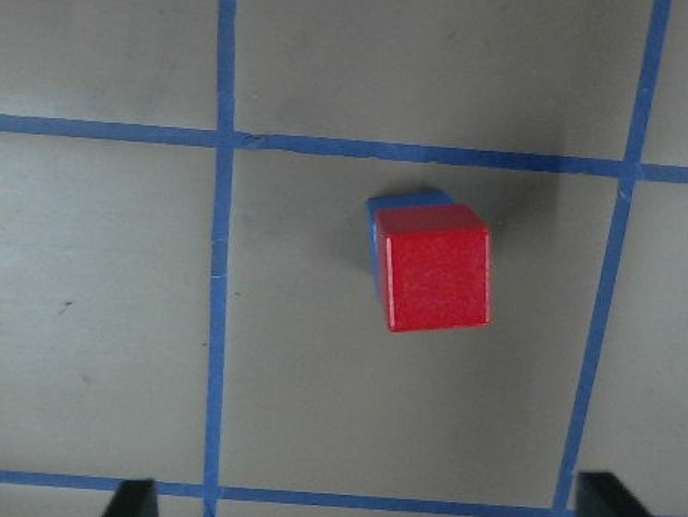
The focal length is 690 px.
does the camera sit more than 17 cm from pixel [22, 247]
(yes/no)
Yes
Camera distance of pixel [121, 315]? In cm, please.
About 42.4 cm
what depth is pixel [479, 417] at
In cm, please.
About 45.5 cm
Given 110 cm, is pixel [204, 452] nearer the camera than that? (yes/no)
Yes
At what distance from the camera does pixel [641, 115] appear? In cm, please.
About 40.0 cm
